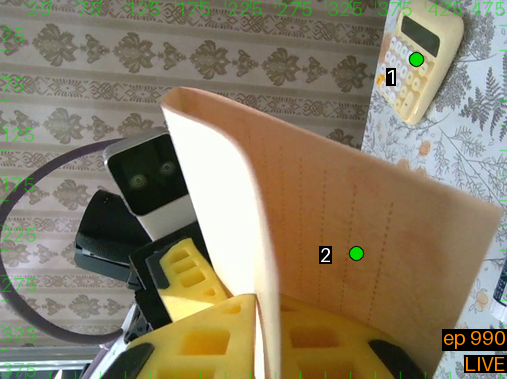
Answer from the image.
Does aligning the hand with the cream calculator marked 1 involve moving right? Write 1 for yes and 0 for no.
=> 1
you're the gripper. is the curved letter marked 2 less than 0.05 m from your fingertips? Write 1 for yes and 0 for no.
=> 1
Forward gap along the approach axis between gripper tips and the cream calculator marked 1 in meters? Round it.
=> Approximately 0.34 m.
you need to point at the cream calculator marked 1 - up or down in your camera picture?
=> Up.
